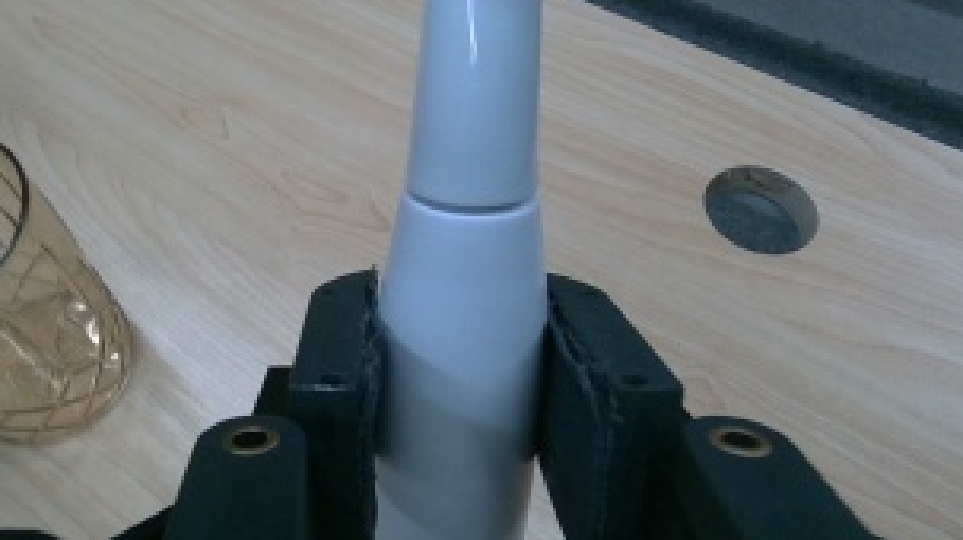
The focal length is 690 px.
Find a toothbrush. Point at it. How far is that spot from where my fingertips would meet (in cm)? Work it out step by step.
Where the fingertips would meet: at (447, 325), depth ≈ 11.2 cm
Toothbrush: at (459, 300), depth ≈ 8.2 cm
Ahead = object depth − fingertip depth = 8.2 − 11.2 = -3.0 cm
Right of the fingertips ≈ -0.1 cm
Down from the fingertips ≈ -0.5 cm
Total distance = √(ahead² + right² + down²) = √((-3.0)² + (-0.1)² + (-0.5)²) = 3.0 cm
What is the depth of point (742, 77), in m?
0.352
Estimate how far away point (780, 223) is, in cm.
31.2
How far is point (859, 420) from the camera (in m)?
0.261
